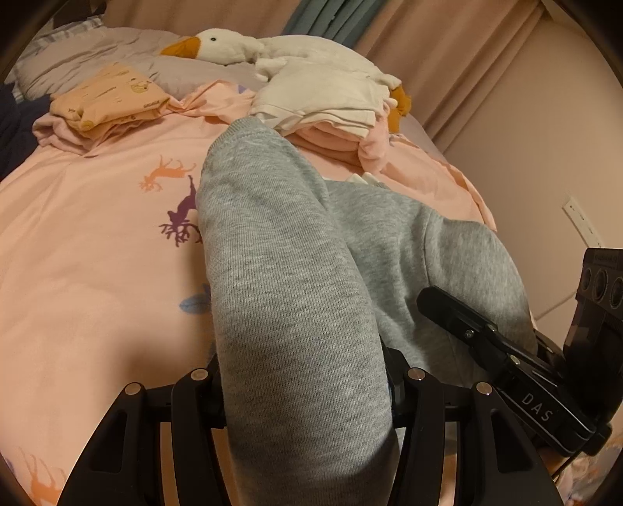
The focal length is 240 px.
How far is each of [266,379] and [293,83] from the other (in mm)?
480

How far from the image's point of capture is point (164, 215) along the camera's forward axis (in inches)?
8.32

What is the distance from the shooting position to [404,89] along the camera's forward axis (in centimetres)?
99.1

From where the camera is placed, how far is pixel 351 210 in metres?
0.159

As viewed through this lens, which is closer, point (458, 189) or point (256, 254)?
point (256, 254)

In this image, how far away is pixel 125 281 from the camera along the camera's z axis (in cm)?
15.7

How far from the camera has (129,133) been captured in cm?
25.3

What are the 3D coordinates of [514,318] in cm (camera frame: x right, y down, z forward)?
(11.8, 3.0, 10.0)

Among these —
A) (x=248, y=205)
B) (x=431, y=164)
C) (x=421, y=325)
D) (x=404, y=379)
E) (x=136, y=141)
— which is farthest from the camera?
(x=431, y=164)

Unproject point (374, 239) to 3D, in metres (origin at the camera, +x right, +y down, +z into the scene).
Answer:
(0.040, -0.017, 0.147)

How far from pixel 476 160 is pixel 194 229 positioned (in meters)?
1.580

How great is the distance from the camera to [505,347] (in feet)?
0.267

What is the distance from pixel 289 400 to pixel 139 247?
0.651 ft

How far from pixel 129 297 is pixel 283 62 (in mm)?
682

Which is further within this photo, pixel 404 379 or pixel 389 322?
pixel 389 322

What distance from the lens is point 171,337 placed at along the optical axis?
0.152 m

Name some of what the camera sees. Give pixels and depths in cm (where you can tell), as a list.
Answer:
- grey sweatpants (280, 273): 8.3 cm
- plush goose (273, 51)
- orange folded garment (109, 101)

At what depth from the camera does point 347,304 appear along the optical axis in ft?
0.270
